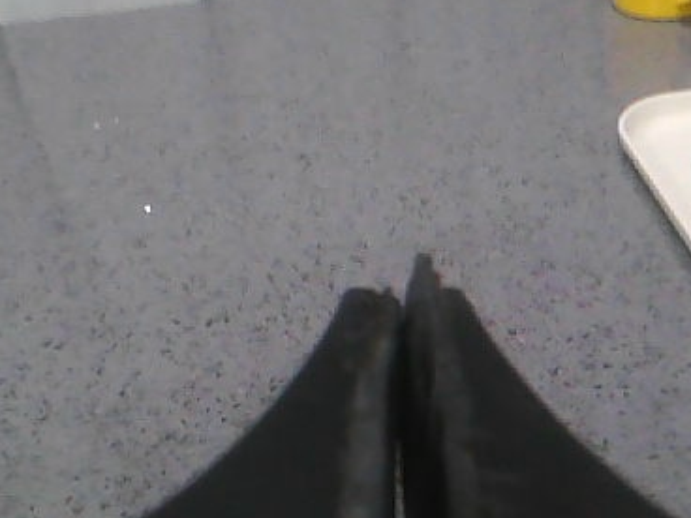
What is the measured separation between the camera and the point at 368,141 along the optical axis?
19.53 inches

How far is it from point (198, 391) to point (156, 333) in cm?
4.2

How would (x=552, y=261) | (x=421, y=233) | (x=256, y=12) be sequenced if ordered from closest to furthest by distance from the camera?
(x=552, y=261), (x=421, y=233), (x=256, y=12)

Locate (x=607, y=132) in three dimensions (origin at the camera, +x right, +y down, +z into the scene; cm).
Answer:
(13.8, -6.6, 47.5)

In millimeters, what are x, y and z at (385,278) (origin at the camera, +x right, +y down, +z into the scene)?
(17, 8, 396)

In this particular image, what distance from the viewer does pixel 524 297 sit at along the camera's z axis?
1.232ft

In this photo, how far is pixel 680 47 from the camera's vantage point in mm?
549

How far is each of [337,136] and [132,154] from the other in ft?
0.369

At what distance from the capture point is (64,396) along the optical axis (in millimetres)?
364

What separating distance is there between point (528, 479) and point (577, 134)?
42.2cm

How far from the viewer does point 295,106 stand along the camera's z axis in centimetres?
53.9

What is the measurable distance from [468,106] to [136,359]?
241 mm

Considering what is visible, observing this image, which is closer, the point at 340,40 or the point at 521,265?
the point at 521,265

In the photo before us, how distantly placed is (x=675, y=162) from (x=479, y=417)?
388 mm

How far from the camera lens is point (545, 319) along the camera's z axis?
364mm

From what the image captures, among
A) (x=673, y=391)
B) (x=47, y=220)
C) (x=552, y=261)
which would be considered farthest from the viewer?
(x=47, y=220)

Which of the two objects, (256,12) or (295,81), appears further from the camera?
(256,12)

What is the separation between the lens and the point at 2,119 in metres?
0.567

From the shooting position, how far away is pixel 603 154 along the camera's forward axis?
1.498ft

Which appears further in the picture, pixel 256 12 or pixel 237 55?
pixel 256 12

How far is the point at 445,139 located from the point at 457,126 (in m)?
0.017

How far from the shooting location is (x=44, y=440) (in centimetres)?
34.7

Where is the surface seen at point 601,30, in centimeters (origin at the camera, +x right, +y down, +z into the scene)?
(16.8, -14.8, 58.2)
